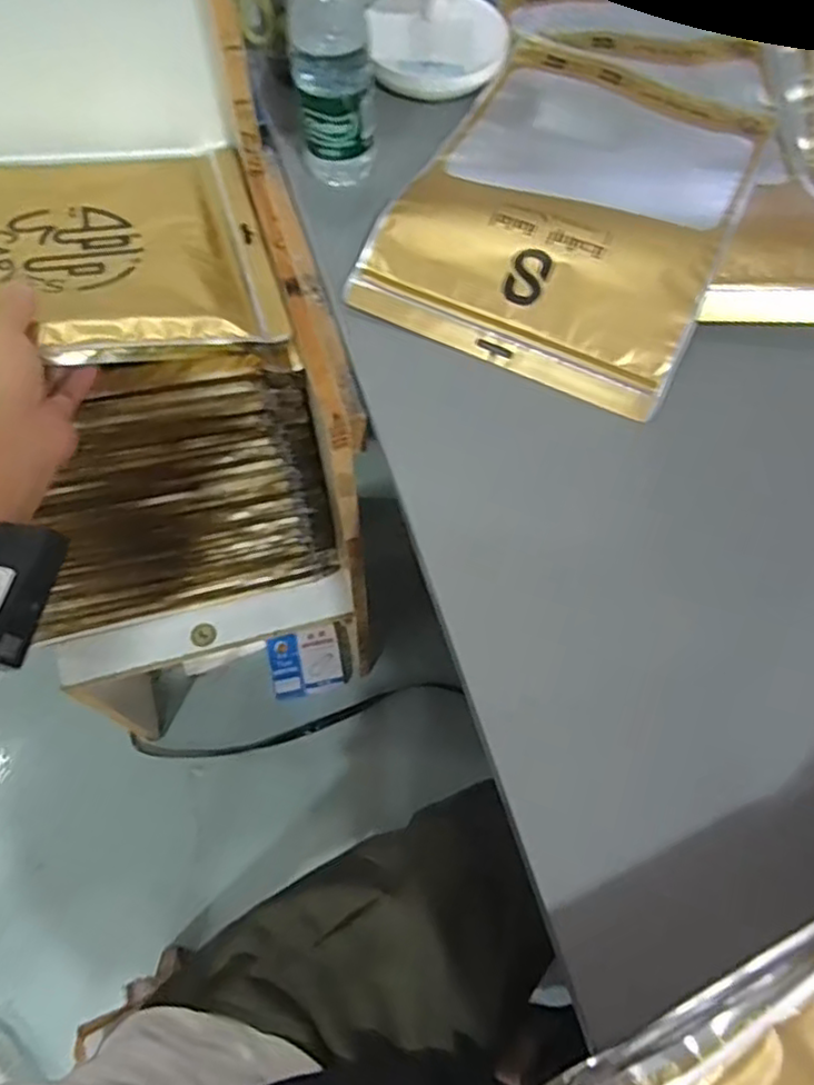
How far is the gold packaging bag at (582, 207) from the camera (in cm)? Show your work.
Endpoints: (737, 38), (587, 404)
Physical size ≈ 32.0 cm
Size in the image = √((737 - 587)² + (404 - 38)²) = 396 px
Focal length ≈ 720 px
Depth = focal length · physical size / size in the image = 720 · 32.0 / 396 = 58.2 cm
